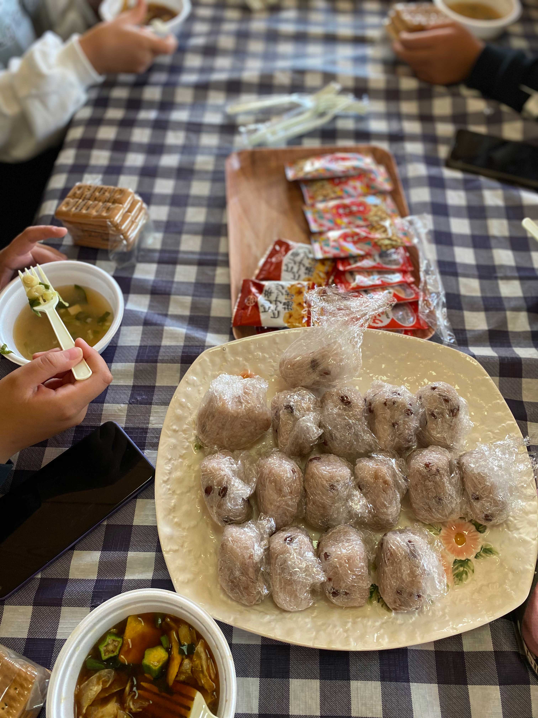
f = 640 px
camera range to the plastic fork at (57, 322)	680 millimeters
range to the clear plastic bag of crackers at (107, 220)	758 millimeters
the colorful snack wrapper at (335, 166) depth value	879 millimeters
the wooden serving tray at (280, 207) depth beyond the plastic-wrapped rice ball at (246, 561)	308 millimeters
the spot at pixel (408, 266) depth estimate	789 millimeters
